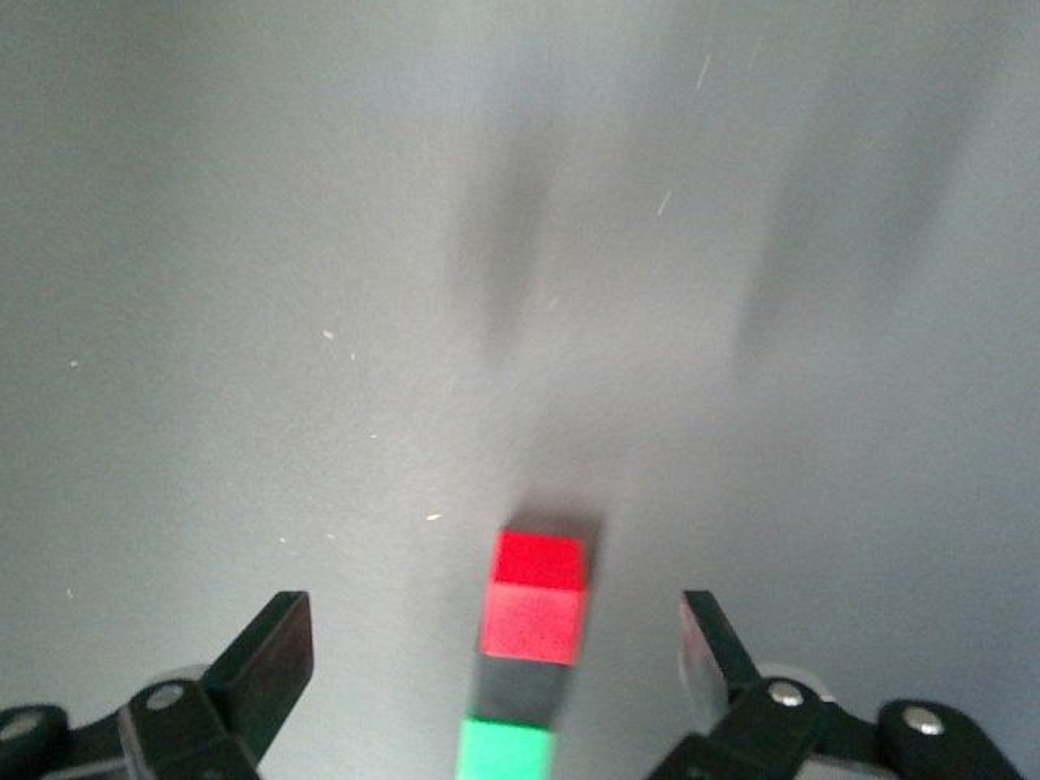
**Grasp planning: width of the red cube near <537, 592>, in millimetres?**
36mm

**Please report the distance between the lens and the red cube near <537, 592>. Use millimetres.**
237mm

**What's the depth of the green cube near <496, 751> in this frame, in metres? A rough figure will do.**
0.28m

